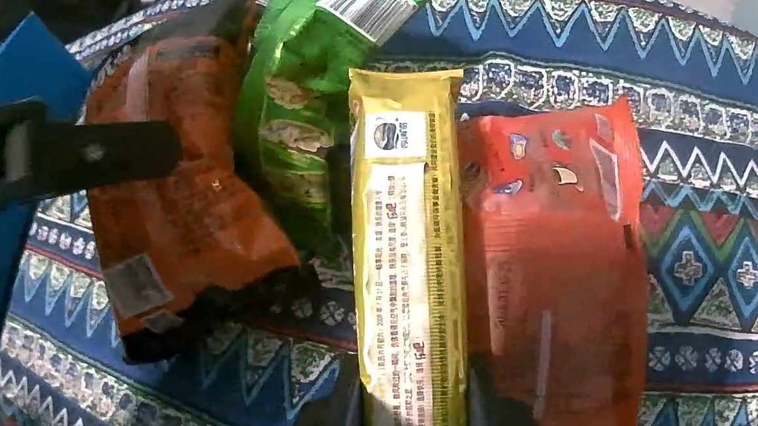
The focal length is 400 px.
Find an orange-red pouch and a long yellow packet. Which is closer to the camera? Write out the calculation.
Orange-red pouch: at (556, 275), depth ≈ 12.9 cm
Long yellow packet: at (408, 260), depth ≈ 10.9 cm
Depths: 10.9 < 12.9
Closer: long yellow packet
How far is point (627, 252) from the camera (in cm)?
13.2
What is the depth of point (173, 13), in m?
0.22
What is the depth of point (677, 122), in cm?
16.4
